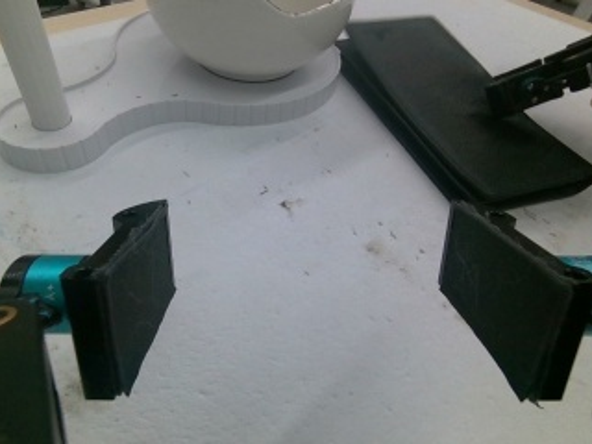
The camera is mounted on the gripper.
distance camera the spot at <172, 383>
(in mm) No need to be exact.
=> 145
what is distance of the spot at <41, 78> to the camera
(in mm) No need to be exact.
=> 190
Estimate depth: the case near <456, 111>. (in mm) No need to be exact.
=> 275
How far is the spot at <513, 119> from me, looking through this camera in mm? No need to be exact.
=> 280
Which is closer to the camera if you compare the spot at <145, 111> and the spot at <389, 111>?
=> spot at <145, 111>
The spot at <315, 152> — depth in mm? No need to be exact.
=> 252
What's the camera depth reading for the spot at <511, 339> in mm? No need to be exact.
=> 84
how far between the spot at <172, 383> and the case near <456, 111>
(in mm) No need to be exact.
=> 241
